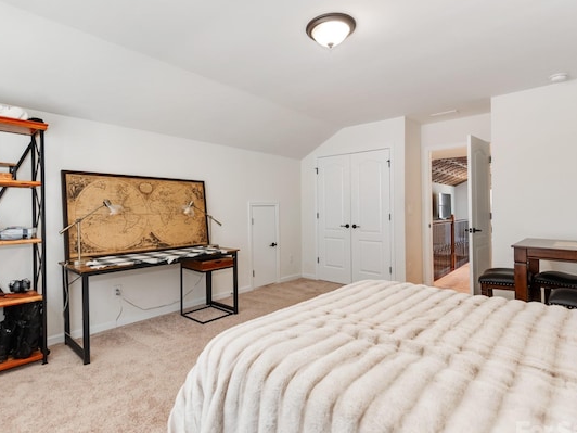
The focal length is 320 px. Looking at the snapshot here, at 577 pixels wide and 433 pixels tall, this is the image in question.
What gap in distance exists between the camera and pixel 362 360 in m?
1.09

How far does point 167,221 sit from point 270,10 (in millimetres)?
2507

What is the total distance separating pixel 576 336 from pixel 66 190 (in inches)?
146

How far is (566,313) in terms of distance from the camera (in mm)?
1609

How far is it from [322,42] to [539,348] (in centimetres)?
214

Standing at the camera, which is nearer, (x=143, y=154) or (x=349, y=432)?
(x=349, y=432)

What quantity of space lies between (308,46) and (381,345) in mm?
2250

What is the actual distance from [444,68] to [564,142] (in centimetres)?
163

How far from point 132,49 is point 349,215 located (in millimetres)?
3638

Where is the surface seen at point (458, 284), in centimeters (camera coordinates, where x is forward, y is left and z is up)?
(535, -276, -112)

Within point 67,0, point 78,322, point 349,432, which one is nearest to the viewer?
point 349,432

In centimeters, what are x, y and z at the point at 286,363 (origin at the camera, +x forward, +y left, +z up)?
(107, 1, -49)

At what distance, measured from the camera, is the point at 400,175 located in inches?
181

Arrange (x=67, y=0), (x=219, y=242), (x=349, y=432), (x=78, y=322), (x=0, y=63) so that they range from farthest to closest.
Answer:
(x=219, y=242)
(x=78, y=322)
(x=0, y=63)
(x=67, y=0)
(x=349, y=432)

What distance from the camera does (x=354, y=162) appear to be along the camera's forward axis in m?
5.10

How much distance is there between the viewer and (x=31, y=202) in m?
2.80

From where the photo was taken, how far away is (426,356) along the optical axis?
1138 mm

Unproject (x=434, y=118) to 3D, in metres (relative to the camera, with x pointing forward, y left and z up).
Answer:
(4.66, -2.04, 1.36)

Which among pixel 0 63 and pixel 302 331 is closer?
pixel 302 331

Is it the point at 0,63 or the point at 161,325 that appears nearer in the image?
the point at 0,63

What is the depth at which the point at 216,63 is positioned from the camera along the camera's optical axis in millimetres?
2836

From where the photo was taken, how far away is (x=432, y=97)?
147 inches

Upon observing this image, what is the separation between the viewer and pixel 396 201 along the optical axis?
15.2ft
